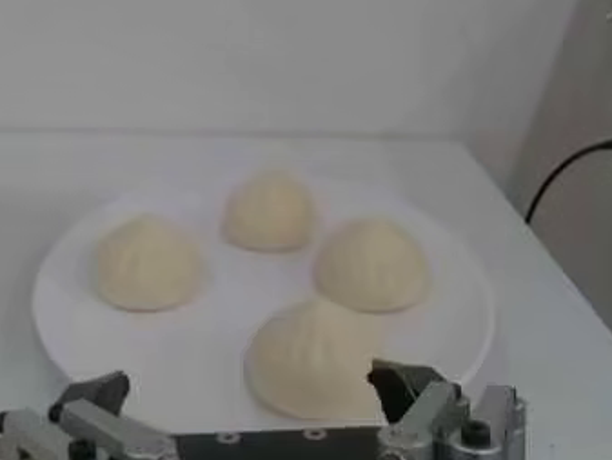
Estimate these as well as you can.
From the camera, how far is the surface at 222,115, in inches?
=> Roughly 27.8 in from the viewpoint.
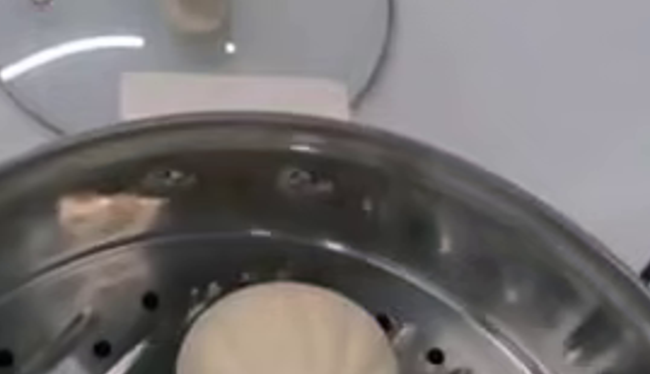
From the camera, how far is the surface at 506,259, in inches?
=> Roughly 10.2 in from the viewpoint.
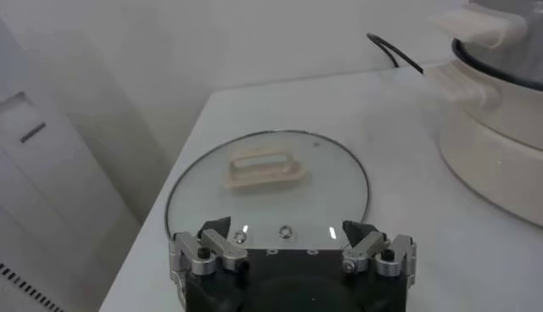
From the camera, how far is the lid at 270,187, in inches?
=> Roughly 15.5 in from the viewpoint.
